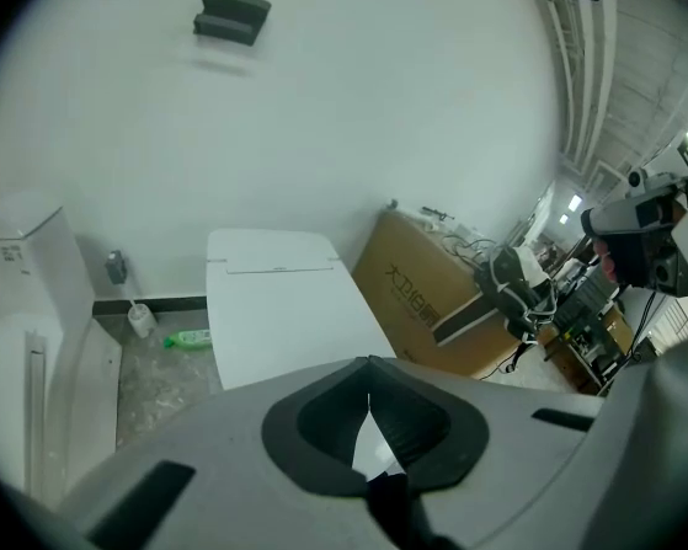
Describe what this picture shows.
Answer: A wide-angle view over a pale gripper shows a white toilet with its lid closed against a plain wall, with a green bottle on the floor to its left and a large cardboard box to its right.
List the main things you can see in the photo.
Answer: There are white toilets, a green bottle, a toilet brush, a big cardboard box, a robotic gripper and a cluttered work area.
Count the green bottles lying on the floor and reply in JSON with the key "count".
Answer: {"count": 1}
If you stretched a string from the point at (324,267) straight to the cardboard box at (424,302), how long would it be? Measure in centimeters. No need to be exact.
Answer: about 44 centimetres
